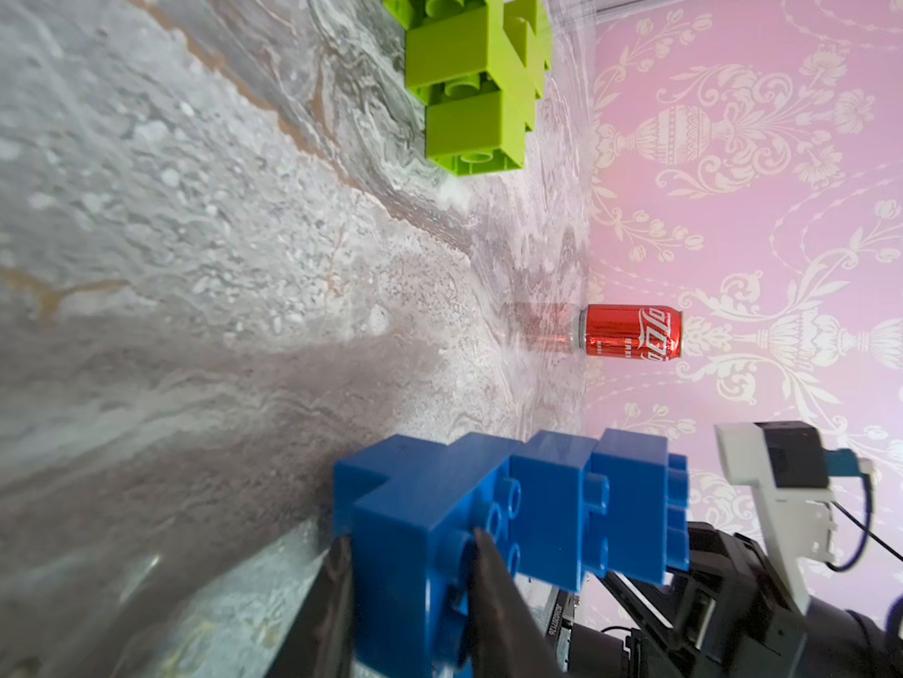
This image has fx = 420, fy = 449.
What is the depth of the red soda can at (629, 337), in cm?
49.9
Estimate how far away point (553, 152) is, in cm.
38.3
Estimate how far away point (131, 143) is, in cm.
7.3
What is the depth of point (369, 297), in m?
0.138
